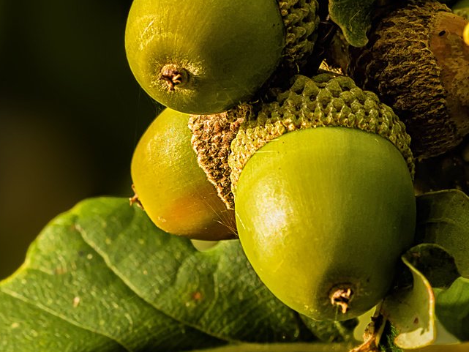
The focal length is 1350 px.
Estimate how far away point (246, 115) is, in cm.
12.8
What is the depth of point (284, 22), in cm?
12.6
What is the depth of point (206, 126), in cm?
13.2
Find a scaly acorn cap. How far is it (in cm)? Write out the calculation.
Position in the image: (317, 113)
Opposite edges: (238, 129), (391, 108)
Size in the image = sqrt((391 - 238)**2 + (129 - 108)**2) = 154 px
Real size ~ 1.4 cm
Distance = focal length * real size / size in the image = 1350 * 1.4 / 154 = 12.3 cm
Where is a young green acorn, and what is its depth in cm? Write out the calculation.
Position in the image: (324, 195)
Opposite edges: (315, 76), (334, 319)
Size in the image = sqrt((334 - 315)**2 + (319 - 76)**2) = 244 px
Real size ~ 2.2 cm
Distance = focal length * real size / size in the image = 1350 * 2.2 / 244 = 12.2 cm
